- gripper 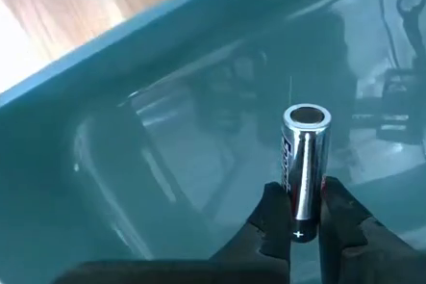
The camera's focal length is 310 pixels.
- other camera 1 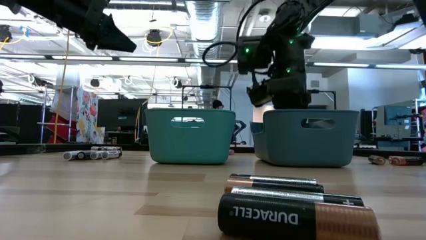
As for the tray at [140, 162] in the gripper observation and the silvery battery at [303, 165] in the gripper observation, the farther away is the tray.
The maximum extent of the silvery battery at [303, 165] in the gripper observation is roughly 3.9 centimeters.
